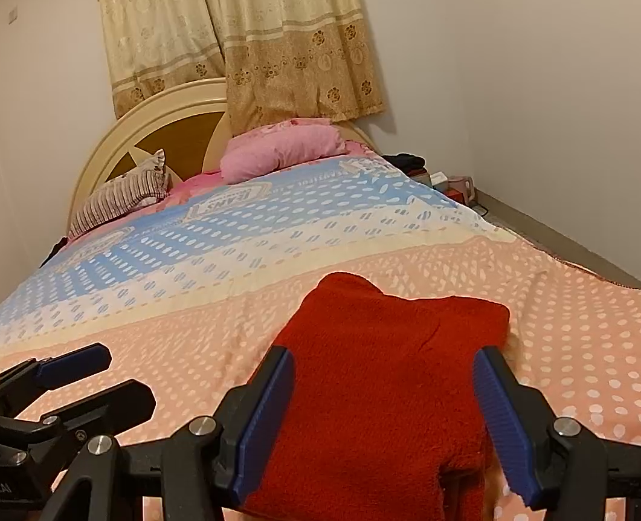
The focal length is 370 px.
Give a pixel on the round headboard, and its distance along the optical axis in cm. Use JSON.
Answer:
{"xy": [154, 130], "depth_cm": 185.2}

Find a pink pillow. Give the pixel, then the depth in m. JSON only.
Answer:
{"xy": [281, 148], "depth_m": 1.502}

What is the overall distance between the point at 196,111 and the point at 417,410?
198.5 cm

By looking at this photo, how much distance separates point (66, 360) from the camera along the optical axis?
211 millimetres

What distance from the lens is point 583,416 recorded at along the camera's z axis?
0.206 m

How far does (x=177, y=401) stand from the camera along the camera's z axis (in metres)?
0.379

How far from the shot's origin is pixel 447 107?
6.442 ft

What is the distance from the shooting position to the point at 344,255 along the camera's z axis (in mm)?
622

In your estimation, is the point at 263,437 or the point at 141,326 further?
the point at 141,326

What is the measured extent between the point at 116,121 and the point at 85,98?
29.9 centimetres

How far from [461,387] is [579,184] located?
137.2cm

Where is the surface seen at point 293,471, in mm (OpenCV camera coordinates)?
(-22, 139, 221)

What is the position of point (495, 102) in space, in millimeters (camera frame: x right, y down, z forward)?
(844, -797, 1598)

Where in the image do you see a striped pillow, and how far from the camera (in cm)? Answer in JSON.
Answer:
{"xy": [121, 197], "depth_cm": 171.1}

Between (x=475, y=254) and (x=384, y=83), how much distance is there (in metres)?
1.678

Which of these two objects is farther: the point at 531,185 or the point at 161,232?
the point at 531,185

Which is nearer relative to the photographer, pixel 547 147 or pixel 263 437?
pixel 263 437

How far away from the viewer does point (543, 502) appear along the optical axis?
56 millimetres

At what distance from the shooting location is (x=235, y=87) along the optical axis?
1783mm

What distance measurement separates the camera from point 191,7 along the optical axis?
63.87 inches
